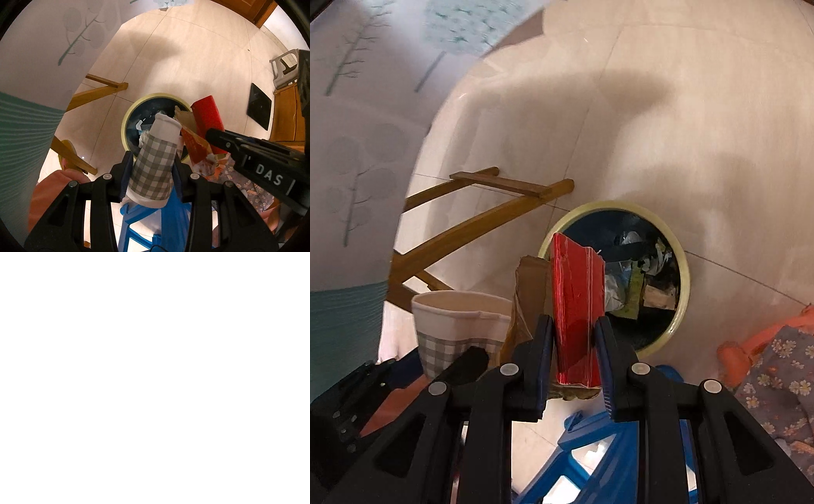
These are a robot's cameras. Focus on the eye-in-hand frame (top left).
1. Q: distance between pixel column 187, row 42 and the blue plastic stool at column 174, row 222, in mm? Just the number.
973
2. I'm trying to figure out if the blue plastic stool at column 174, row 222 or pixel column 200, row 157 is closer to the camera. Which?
pixel column 200, row 157
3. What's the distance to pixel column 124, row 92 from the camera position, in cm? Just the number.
68.2
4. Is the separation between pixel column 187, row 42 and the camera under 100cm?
yep
